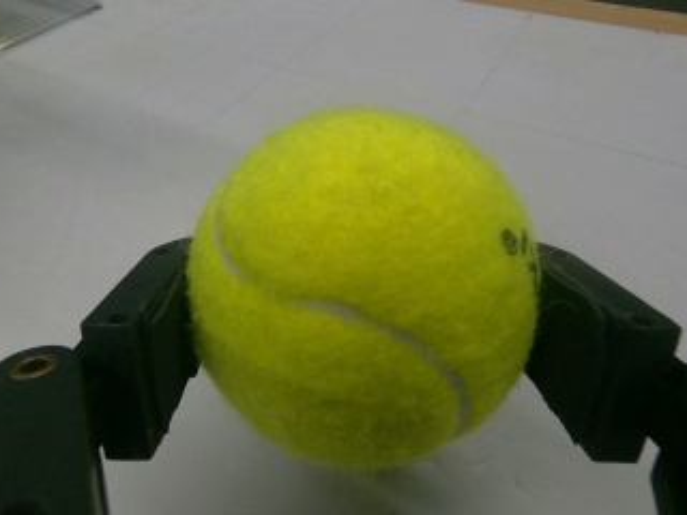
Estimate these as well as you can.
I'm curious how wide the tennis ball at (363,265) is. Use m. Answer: 0.048m
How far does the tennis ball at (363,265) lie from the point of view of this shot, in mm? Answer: 52mm
